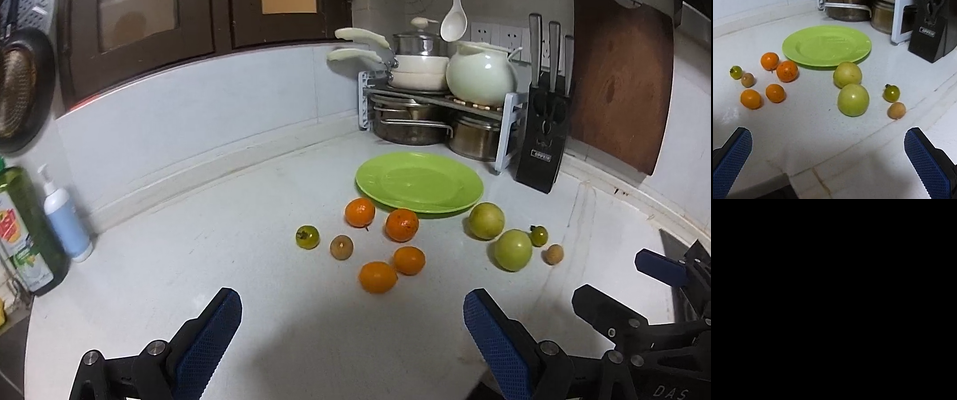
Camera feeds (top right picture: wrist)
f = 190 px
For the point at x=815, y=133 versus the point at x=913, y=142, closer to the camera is the point at x=913, y=142.
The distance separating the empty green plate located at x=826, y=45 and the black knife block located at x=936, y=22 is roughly 27.7 cm.
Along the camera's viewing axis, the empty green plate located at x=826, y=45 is 45.8 cm out.
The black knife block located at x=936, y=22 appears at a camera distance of 35.2 cm.
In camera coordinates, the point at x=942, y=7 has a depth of 31.0 cm.
